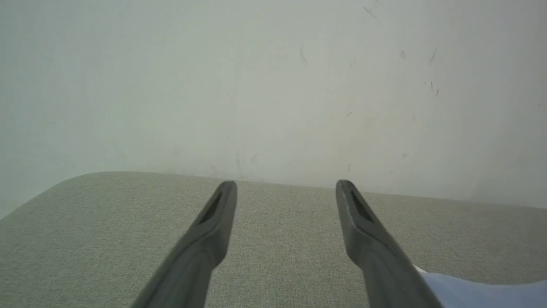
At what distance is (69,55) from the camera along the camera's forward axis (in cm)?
54.2

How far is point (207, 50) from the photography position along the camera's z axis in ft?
1.70

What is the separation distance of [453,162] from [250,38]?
54.4 cm

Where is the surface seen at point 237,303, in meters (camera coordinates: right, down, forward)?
(-0.033, 0.137, 0.237)

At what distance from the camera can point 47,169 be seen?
66.4cm

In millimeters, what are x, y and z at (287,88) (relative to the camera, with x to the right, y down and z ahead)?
(28, -136, 537)

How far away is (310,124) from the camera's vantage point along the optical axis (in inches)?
22.24

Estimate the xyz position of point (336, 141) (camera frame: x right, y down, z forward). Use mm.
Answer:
(143, -27, 578)

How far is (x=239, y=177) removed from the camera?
634 mm

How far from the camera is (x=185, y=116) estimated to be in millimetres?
579

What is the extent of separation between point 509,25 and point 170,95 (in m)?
0.71

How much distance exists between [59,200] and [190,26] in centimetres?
36.7

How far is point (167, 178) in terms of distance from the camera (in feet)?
1.55

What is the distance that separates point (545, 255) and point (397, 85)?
0.37 m

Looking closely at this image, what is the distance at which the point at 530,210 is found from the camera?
43.0 centimetres

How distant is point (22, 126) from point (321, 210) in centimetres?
71.2

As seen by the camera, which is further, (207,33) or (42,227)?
(207,33)

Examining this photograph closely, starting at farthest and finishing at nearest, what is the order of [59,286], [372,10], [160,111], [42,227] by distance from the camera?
[160,111]
[372,10]
[42,227]
[59,286]

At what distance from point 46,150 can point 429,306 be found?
82.8cm

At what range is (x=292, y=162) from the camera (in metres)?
0.61

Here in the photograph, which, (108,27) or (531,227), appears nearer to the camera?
(531,227)

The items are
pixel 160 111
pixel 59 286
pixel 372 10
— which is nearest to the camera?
pixel 59 286

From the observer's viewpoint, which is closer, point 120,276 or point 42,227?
point 120,276
